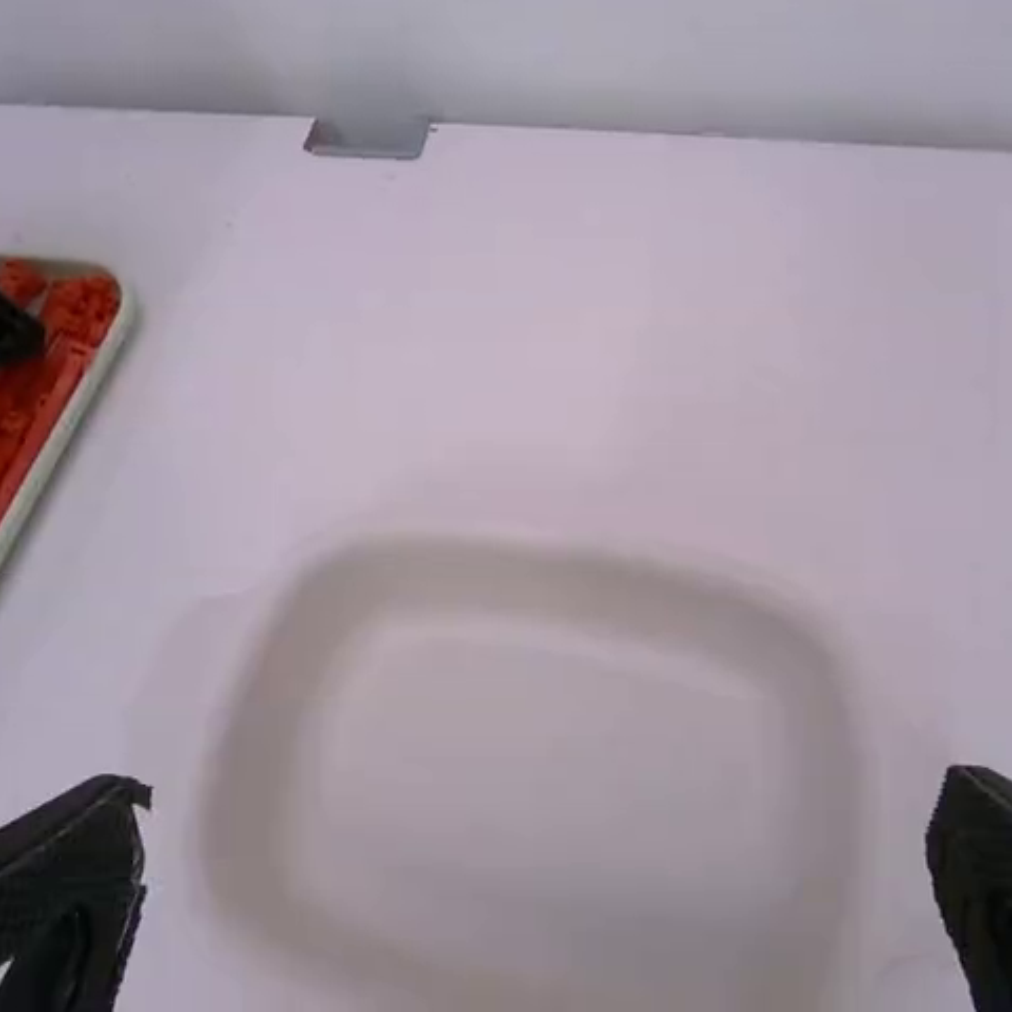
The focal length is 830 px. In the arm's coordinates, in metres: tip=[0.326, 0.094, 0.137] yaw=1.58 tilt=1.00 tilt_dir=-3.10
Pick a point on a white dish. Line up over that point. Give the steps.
White dish: at (534, 741)
Where the gripper would land: (579, 939)
Offset right in the picture ≈ -0.012 m
Offset up in the picture ≈ 0.058 m
Picture right, in the arm's axes = (cos(yaw), sin(yaw)) = (cos(1.58), sin(1.58)) = (-0.009, 1.000)
Picture up, in the arm's axes = (-sin(yaw), cos(yaw)) = (-1.000, -0.009)
Move = offset right · picture right + offset up · picture up = -0.012 · (-0.009, 1.000) + 0.058 · (-1.000, -0.009) = (-0.058, -0.013) m
New position = tip + move = (0.326, 0.094) + (-0.058, -0.013) = (0.268, 0.081) m
Distance to move = √((-0.058)² + (-0.013)²) = 0.059 m
Lined up before the move (within 0.02 m)? 0.059 ≥ 0.02, so no
